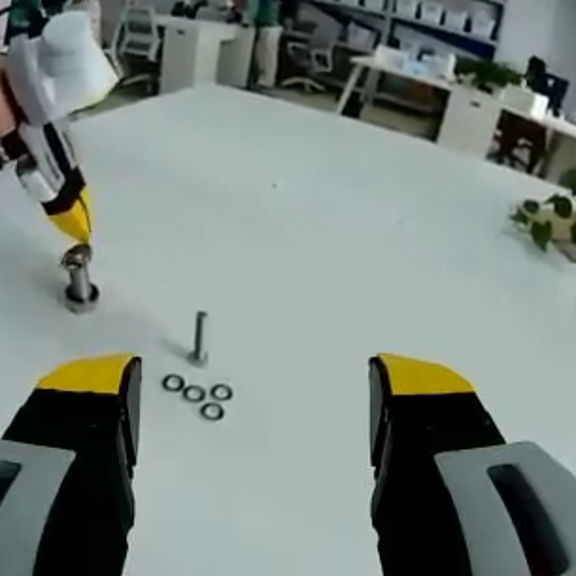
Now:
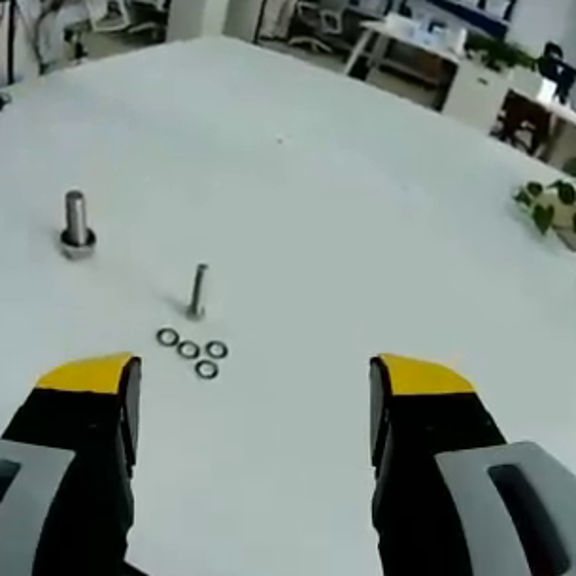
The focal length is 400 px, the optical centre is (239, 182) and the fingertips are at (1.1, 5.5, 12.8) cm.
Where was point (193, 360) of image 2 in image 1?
[198, 403]
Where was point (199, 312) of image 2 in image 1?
[202, 357]
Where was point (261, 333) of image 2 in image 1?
[264, 374]
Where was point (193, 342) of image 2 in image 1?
[198, 386]
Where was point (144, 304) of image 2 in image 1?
[148, 352]
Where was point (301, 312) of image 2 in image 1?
[302, 350]
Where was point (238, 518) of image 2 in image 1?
[245, 547]
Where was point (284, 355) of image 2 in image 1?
[286, 393]
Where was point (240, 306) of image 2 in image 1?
[242, 349]
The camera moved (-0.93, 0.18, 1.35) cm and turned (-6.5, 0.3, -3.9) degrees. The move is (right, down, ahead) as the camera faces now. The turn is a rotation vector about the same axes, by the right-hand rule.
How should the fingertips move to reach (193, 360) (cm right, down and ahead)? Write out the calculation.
Match in image 1: (198, 403)
Lens distortion: too large to triangulate
Estimated depth: about 29.9 cm
Right of the camera: about -3.7 cm
Down from the camera: about 14.4 cm
From the fingertips = (right, down, depth) - fingertips = (-3.7, 14.4, 29.9) - (1.1, 5.5, 12.8) = (-4.8, 8.9, 17.1) cm
If I closed now, would that point be between the fingertips? no
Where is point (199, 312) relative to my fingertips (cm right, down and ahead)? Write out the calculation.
Match in image 1: (202, 357)
Lens distortion: too large to triangulate
Estimated depth: about 33.4 cm
Right of the camera: about -3.5 cm
Down from the camera: about 11.3 cm
From the fingertips = (right, down, depth) - fingertips = (-3.5, 11.3, 33.4) - (1.1, 5.5, 12.8) = (-4.6, 5.8, 20.6) cm
If I closed now, would that point be between the fingertips? no
